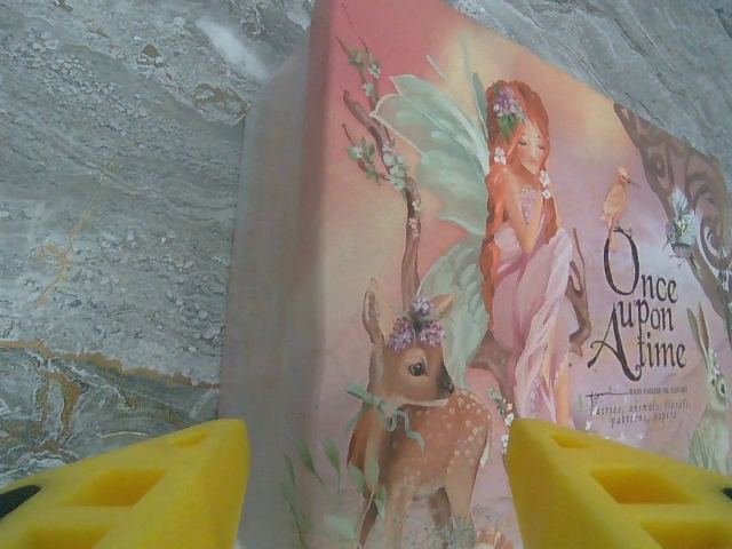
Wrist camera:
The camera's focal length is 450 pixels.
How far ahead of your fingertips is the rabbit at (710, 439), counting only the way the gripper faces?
8cm

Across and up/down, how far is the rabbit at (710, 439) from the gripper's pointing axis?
right 15cm and down 8cm

